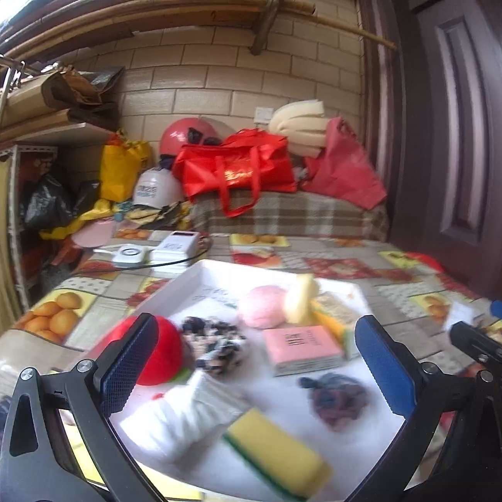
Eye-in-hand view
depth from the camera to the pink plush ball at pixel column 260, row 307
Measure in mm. 264 mm
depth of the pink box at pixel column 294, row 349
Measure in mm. 205 mm
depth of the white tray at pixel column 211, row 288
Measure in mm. 356 mm
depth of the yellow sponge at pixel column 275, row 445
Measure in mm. 102 mm
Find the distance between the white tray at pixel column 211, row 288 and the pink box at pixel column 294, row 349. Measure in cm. 18.7 cm
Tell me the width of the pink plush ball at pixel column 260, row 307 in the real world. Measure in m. 0.052 m
